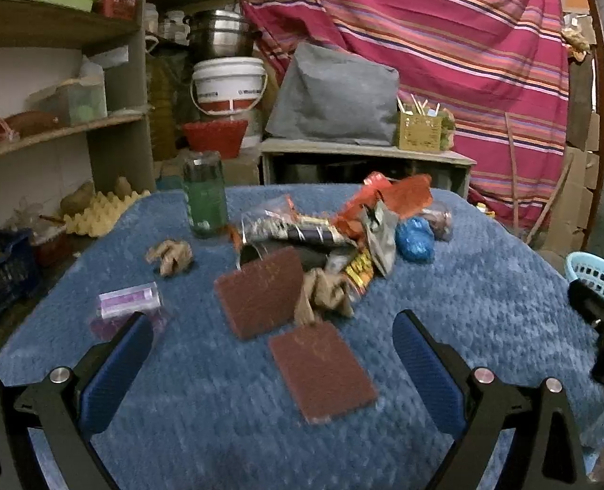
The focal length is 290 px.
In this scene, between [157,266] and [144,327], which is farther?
[157,266]

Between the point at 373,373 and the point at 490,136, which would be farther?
the point at 490,136

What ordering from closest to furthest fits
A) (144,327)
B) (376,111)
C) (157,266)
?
(144,327) < (157,266) < (376,111)

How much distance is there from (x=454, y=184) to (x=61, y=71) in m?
1.412

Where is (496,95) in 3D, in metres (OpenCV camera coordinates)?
(1.048, -0.752, 1.139)

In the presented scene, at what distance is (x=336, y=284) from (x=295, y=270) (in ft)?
0.156

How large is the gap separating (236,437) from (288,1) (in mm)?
1487

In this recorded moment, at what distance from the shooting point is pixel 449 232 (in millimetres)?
422

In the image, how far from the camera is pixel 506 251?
38.4 cm

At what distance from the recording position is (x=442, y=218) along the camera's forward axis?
1.366 ft

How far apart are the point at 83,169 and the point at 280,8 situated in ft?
3.560

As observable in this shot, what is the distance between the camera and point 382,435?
0.166 meters

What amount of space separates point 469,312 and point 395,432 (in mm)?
167

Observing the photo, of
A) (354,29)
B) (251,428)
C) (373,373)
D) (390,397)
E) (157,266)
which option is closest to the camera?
(251,428)

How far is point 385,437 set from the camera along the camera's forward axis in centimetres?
16.4

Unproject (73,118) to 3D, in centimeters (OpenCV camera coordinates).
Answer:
(-56.4, -31.6, 51.7)

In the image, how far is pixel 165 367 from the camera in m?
0.211

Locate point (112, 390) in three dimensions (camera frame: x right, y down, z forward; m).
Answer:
(-0.056, 0.045, 0.067)

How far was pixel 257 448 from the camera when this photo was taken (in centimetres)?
15.7

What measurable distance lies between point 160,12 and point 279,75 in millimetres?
685

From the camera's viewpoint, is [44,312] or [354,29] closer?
[44,312]

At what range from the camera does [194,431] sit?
6.45 inches

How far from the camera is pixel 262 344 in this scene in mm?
246
